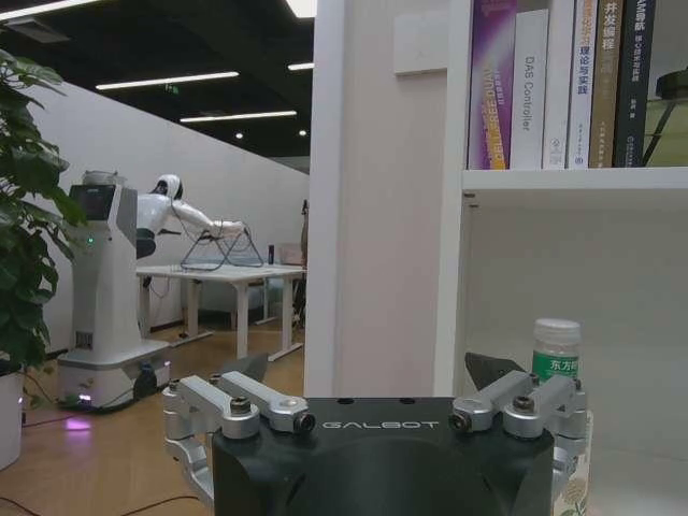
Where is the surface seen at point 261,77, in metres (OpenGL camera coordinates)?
(-1.169, 2.698, -6.148)

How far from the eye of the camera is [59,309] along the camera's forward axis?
3.28 m

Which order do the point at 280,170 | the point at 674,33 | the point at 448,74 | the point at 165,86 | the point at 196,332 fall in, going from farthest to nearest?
the point at 165,86, the point at 280,170, the point at 196,332, the point at 674,33, the point at 448,74

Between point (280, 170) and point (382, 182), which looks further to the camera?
point (280, 170)

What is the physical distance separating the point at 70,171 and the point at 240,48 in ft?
9.73

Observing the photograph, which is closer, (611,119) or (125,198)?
(611,119)

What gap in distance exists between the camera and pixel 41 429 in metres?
2.13

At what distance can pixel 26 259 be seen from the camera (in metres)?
1.83

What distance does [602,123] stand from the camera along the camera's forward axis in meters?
0.40

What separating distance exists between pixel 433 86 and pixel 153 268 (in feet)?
10.38

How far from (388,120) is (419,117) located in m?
0.05

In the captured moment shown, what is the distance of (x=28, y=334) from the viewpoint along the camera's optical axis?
1749 millimetres

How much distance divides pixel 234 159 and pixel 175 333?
226.9 cm

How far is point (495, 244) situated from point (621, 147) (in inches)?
9.23

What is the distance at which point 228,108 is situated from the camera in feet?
21.80

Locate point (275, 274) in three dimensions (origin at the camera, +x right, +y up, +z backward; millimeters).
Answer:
(-508, -89, -3245)

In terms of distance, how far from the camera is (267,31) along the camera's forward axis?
18.473ft

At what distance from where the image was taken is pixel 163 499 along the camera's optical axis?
5.232 feet

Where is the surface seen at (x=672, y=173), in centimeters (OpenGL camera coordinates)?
(27.0, 7.3, -34.1)

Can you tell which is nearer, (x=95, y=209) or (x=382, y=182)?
(x=382, y=182)

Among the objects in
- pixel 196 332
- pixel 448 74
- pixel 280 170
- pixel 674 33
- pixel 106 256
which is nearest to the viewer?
pixel 448 74

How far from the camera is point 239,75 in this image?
6.24m

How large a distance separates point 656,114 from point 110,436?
2415mm
